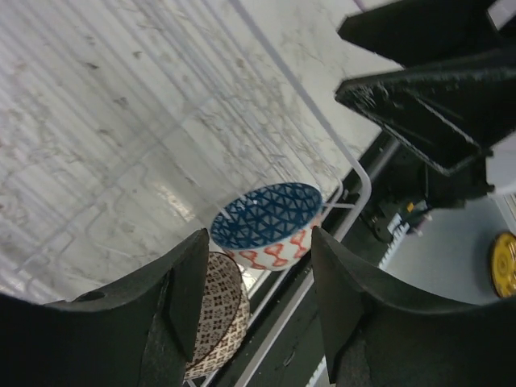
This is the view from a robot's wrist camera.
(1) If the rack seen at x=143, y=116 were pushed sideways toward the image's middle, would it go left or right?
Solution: right
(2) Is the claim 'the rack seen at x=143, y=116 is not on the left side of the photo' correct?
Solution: no
